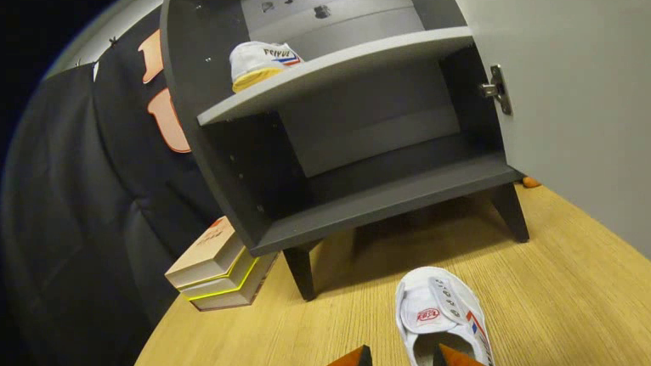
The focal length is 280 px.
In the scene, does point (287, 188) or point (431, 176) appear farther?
point (287, 188)

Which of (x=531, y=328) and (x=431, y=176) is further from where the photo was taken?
(x=431, y=176)

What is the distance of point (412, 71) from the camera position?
19.47 inches

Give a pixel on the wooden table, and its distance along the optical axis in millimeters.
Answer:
(591, 318), 142 millimeters

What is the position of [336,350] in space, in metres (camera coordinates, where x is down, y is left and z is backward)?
(0.212, -0.001, -0.260)

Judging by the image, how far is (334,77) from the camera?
0.363 m

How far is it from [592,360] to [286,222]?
40.1cm

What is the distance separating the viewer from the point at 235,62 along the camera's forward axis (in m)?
0.298

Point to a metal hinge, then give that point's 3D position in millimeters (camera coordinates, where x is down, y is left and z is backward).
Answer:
[497,89], at (-123, -167, -237)

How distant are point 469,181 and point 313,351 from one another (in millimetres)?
295

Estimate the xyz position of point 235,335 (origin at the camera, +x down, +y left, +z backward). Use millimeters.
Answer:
(252, 155, -353)

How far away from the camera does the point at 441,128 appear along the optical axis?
523 mm

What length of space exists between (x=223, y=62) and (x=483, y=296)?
532mm

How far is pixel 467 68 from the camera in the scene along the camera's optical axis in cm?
32.7

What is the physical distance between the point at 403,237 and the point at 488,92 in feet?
0.949

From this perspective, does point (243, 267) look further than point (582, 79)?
Yes

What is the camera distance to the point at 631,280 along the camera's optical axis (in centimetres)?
14.4

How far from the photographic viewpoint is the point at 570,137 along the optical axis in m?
0.143

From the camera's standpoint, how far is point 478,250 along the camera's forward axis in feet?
1.068
